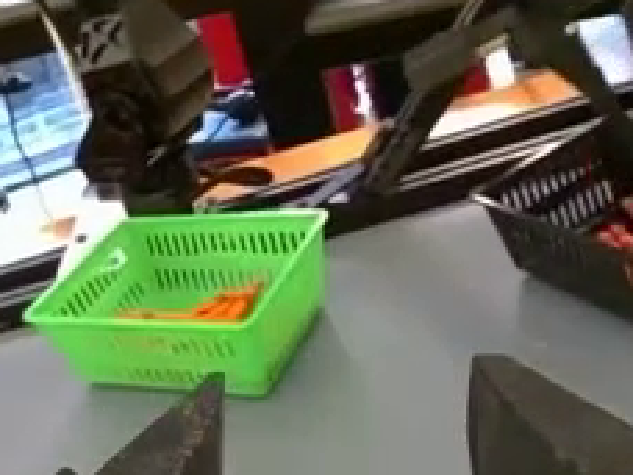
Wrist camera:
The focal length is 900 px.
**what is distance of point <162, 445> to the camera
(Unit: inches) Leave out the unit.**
3

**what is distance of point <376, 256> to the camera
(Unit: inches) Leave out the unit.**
23

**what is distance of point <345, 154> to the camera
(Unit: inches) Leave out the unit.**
29

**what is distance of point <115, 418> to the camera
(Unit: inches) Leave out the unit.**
19

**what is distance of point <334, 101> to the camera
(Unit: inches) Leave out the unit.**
38

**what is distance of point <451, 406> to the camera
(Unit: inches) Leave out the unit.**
17

